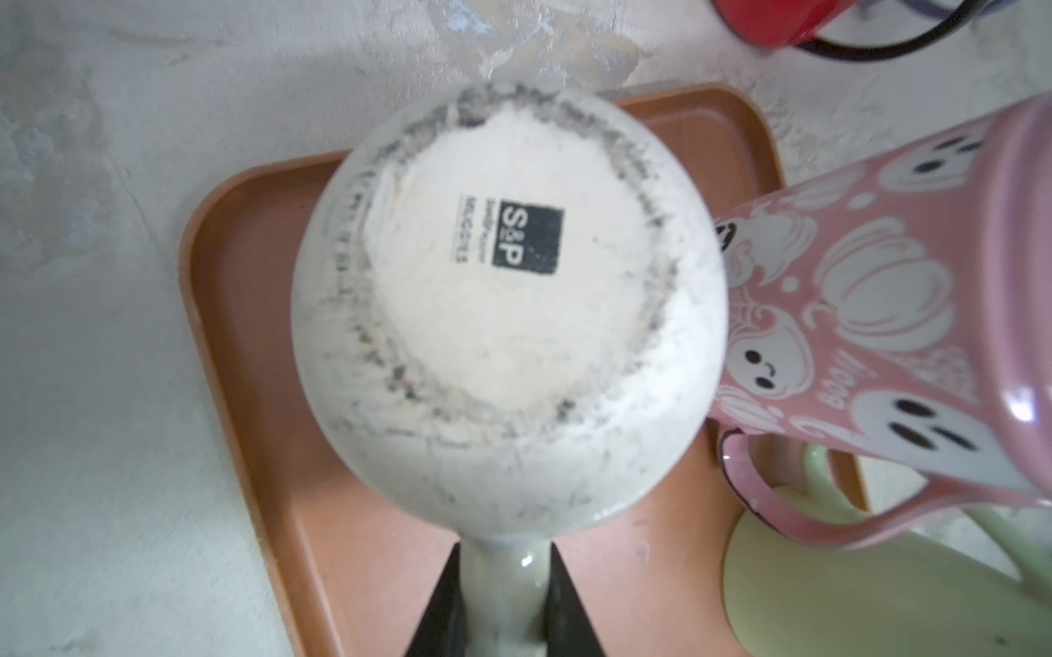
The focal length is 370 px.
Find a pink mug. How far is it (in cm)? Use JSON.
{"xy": [889, 265], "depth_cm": 7.7}
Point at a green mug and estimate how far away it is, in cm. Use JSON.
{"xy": [904, 596], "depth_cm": 13.0}
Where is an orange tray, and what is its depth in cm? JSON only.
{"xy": [356, 559], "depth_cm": 13.8}
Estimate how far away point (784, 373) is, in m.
0.098
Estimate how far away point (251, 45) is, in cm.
14.0
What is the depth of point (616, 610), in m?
0.167
